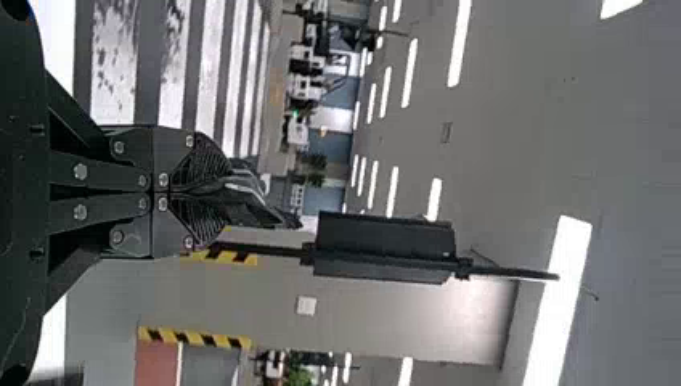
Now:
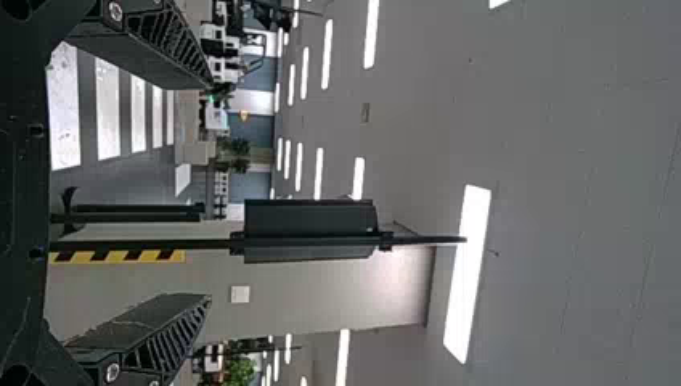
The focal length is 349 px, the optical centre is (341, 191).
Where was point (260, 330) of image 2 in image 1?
[322, 345]
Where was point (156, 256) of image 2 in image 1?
[233, 258]
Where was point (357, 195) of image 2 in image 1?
[432, 217]
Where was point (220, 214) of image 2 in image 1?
[294, 225]
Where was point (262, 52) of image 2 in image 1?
[345, 71]
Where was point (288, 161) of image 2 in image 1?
[362, 178]
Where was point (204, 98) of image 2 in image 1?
[288, 114]
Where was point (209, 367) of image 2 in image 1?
[270, 372]
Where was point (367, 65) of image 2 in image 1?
[451, 83]
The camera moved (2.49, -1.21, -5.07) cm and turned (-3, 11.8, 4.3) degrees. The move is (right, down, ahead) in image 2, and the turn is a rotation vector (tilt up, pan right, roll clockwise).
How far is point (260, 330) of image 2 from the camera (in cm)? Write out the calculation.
Match in image 1: (322, 345)
Lens distortion: small
With the camera's turn undone = (322, 345) rotated by (3, -11.8, -4.3) degrees = (261, 331)
Disparity in x = 261 - 260 = 1 px, too small to triangulate
Estimated depth ≈ 250.9 cm
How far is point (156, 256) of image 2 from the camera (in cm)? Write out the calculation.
Match in image 1: (233, 258)
Lens distortion: small
With the camera's turn undone = (233, 258) rotated by (3, -11.8, -4.3) degrees = (155, 256)
Disparity in x = 155 - 156 = -1 px, too small to triangulate
Estimated depth ≈ 219.4 cm
